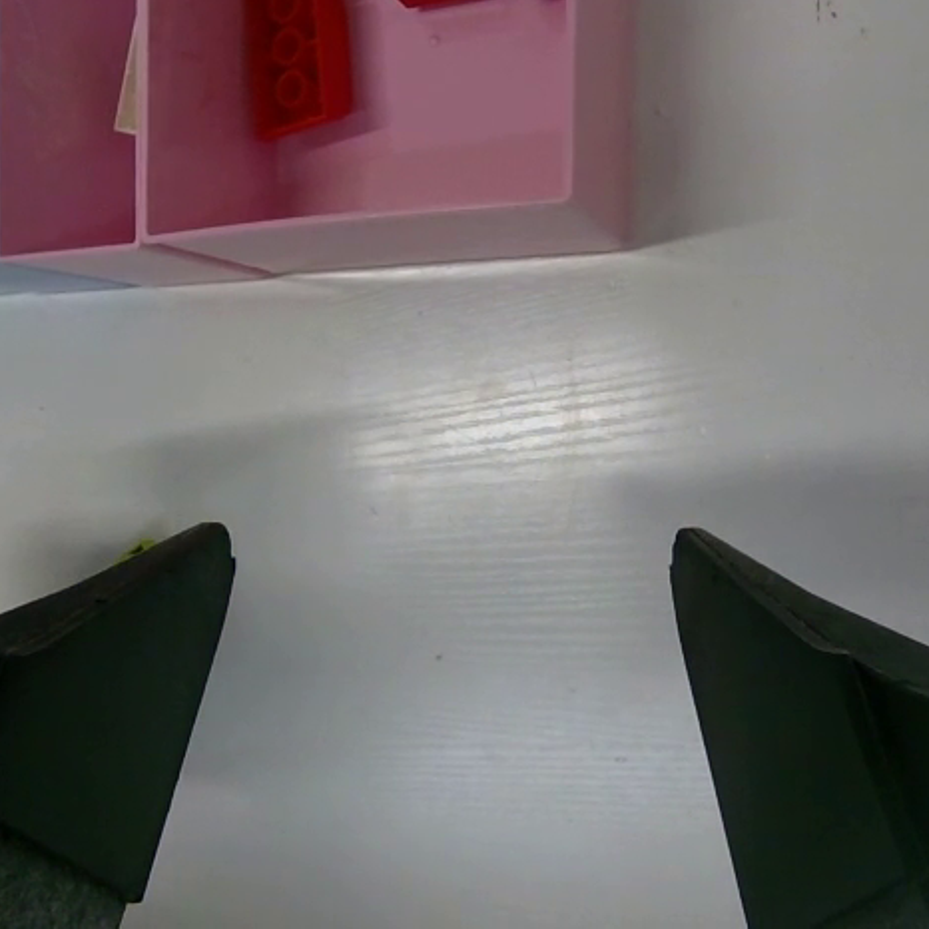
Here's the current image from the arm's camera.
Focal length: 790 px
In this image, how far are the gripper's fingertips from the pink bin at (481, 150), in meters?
Roughly 0.184 m.
